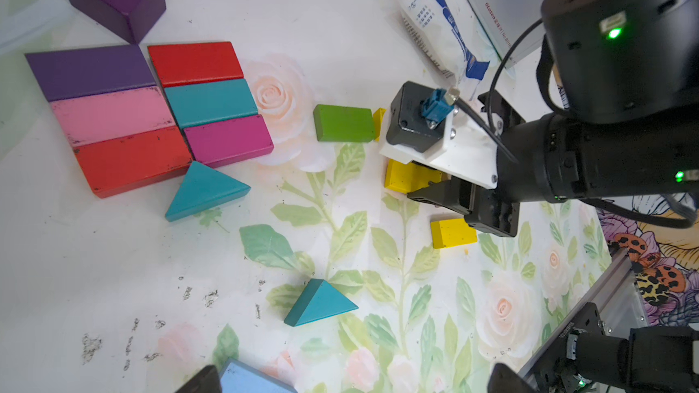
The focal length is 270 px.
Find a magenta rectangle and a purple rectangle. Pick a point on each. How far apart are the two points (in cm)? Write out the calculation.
Magenta rectangle: at (232, 140), depth ≈ 21.8 cm
Purple rectangle: at (77, 73), depth ≈ 17.8 cm
Offset across the image ≈ 8.8 cm
Depth offset = 21.8 − 17.8 = 4.0 cm
Straight-line distance = √(offset across the image² + depth offset²) = √(8.8² + 4.0²) = 9.7 cm
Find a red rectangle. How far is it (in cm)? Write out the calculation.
Pixel: (186, 64)
Opposite edges: (193, 43), (197, 83)
Span in pixels = √((197 − 193)² + (83 − 43)²) = 40 px
Real span ≈ 3.0 cm
Depth = focal length × real span / span in pixels = 270 × 3.0 / 40 = 20.2 cm
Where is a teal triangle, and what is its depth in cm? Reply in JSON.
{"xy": [208, 188], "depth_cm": 19.2}
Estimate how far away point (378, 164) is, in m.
0.301
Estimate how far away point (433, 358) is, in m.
0.300
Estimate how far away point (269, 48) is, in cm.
25.9
